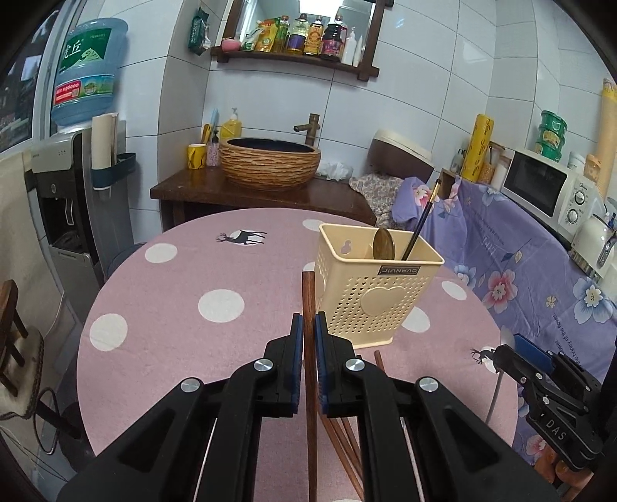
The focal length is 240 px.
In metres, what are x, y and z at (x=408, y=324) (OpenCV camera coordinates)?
(0.171, 0.112, 0.371)

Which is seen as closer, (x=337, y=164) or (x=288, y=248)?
(x=288, y=248)

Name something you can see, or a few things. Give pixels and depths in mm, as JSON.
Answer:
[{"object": "brown wooden chopstick", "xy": [308, 305], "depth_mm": 120}, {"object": "pink dotted table", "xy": [173, 309], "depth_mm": 306}, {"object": "cream utensil basket", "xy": [376, 297], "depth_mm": 252}]

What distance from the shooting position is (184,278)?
1.193 feet

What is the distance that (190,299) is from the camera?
1.081 feet

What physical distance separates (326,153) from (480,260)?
0.85 metres

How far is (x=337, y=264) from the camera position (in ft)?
0.70

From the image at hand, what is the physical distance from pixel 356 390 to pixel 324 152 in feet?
3.79

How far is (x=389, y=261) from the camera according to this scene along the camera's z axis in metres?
0.22

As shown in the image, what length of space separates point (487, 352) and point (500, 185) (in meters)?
0.86

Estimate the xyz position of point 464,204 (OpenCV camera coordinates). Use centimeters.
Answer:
(72.2, -25.4, 91.0)

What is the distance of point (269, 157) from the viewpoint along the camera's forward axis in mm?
672

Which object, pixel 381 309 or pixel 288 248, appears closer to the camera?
pixel 381 309

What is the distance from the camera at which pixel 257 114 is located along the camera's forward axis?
95.1 centimetres

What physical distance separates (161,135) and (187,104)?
0.746ft

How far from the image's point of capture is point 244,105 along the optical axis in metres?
0.92

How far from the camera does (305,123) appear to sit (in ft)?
3.25

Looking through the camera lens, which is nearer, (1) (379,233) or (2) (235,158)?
(1) (379,233)
